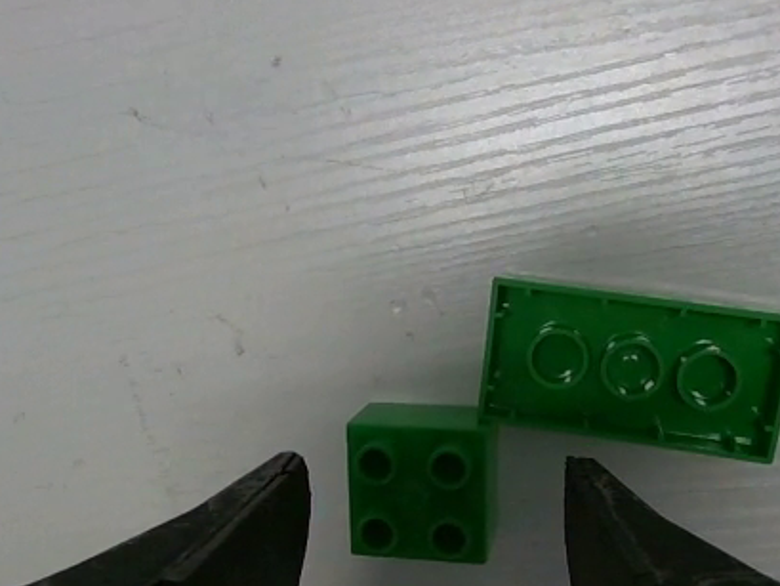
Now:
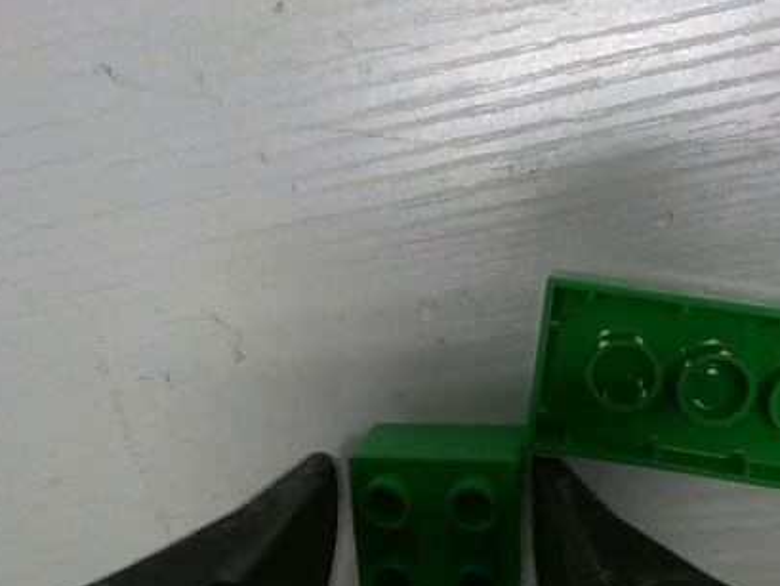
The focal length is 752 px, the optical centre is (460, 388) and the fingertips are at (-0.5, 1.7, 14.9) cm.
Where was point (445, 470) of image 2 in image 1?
[427, 437]
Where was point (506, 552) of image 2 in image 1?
[474, 507]
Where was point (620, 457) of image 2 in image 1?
[559, 427]
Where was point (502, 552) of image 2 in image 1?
[471, 507]
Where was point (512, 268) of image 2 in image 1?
[467, 273]
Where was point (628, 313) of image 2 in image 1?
[559, 307]
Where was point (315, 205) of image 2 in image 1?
[305, 222]
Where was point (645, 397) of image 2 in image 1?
[576, 377]
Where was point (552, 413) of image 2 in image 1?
[499, 390]
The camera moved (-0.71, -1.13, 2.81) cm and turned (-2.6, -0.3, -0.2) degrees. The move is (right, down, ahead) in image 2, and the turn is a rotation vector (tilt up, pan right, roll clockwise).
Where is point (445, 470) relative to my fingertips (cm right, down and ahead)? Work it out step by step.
In image 1: (427, 437)
Lens distortion: small
Corrected for the turn = (427, 437) rotated by (2.6, 0.3, 0.2) degrees = (431, 403)
Shift in y = 403 - 470 = -67 px
Pixels from centre = 403 - 388 = 15 px
Depth = (focal length * move down - pixels from centre * move ahead) / shift = (752 * (-1.13) - 15 * 2.81) / (-67) = (-849.76 - 42.15) / (-67) = -891.91 / (-67) = 13.3 cm
Right of the camera = (x - centre x) * depth / focal length = (445 - 460) * 13.3 / 752 = -0.3 cm
Down from the camera = (y - centre y) * depth / focal length = (470 - 388) * 13.3 / 752 = 1.5 cm
From the fingertips = (right, down, depth) - fingertips = (-0.3, 1.5, 13.3) - (-0.5, 1.7, 14.9) = (0.2, -0.2, -1.6) cm
Between the fingers? maybe
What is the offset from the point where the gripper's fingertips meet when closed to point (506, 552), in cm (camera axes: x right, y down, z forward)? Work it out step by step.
In image 1: (474, 507)
Lens distortion: small
Corrected for the turn = (474, 507) rotated by (2.6, 0.3, 0.2) degrees = (477, 472)
Shift in y = 472 - 552 = -80 px
Pixels from centre = 472 - 388 = 84 px
Depth = (focal length * move down - pixels from centre * move ahead) / shift = (752 * (-1.13) - 84 * 2.81) / (-80) = (-849.76 - 236.04) / (-80) = -1085.8 / (-80) = 13.6 cm
Right of the camera = (x - centre x) * depth / focal length = (506 - 460) * 13.6 / 752 = 0.8 cm
Down from the camera = (y - centre y) * depth / focal length = (552 - 388) * 13.6 / 752 = 3.0 cm
From the fingertips = (right, down, depth) - fingertips = (0.8, 3.0, 13.6) - (-0.5, 1.7, 14.9) = (1.3, 1.3, -1.3) cm
Between the fingers? yes
